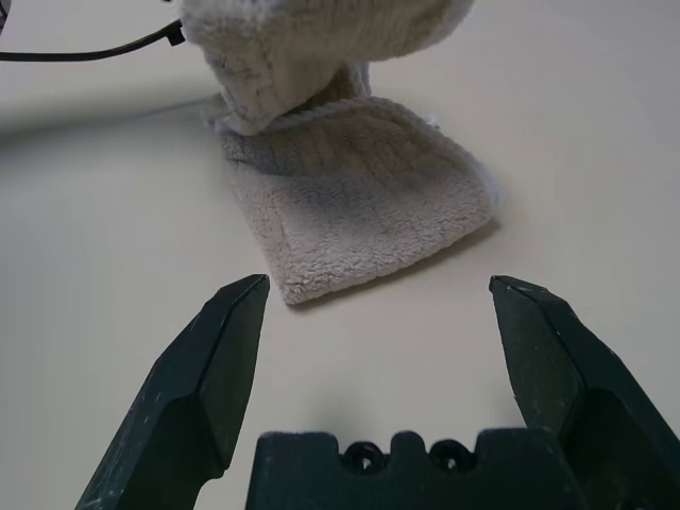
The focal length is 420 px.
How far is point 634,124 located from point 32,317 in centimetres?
42.4

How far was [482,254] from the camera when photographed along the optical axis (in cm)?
22.5

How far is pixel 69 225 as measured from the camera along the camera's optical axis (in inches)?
9.24

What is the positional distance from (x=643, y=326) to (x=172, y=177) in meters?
0.275

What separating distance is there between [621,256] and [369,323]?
0.151m

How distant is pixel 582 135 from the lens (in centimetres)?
31.3

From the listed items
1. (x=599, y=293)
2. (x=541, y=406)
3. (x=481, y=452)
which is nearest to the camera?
(x=481, y=452)

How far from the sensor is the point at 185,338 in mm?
89

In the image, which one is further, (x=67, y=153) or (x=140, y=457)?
(x=67, y=153)

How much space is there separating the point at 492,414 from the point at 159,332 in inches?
5.86

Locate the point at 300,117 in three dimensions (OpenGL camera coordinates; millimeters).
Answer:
(-24, 95, -284)

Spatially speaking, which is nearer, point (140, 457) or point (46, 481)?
point (140, 457)

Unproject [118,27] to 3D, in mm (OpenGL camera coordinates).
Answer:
(-227, 241, -429)

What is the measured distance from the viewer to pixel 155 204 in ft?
0.815

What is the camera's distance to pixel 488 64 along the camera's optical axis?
0.392 meters

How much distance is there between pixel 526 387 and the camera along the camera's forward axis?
99 mm

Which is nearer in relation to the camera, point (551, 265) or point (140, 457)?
point (140, 457)

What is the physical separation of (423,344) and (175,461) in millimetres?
132

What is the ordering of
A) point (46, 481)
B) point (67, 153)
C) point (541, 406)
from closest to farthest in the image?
point (541, 406), point (46, 481), point (67, 153)

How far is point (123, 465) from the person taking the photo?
0.064 metres

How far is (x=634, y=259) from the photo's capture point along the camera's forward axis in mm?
228

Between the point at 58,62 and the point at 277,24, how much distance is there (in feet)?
1.028

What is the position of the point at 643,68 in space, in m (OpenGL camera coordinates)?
(0.298, 0.182, -0.397)
